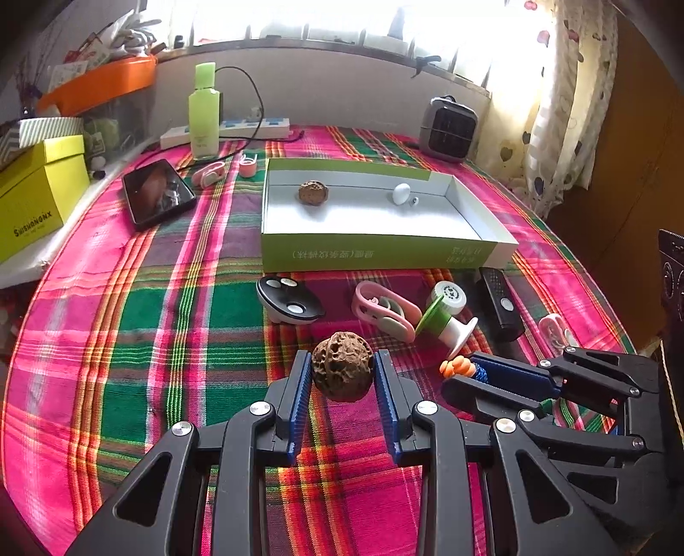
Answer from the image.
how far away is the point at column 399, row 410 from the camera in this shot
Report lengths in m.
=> Around 0.077 m.
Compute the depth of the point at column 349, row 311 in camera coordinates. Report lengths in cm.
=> It's 18.0 cm away.
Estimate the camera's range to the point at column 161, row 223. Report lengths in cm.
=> Somewhere near 21.4 cm.
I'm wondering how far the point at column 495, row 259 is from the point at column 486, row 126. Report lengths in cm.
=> ~70.2 cm
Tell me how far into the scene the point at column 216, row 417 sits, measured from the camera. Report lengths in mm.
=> That's 118 mm.
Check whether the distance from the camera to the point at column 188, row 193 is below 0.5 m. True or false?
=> True.
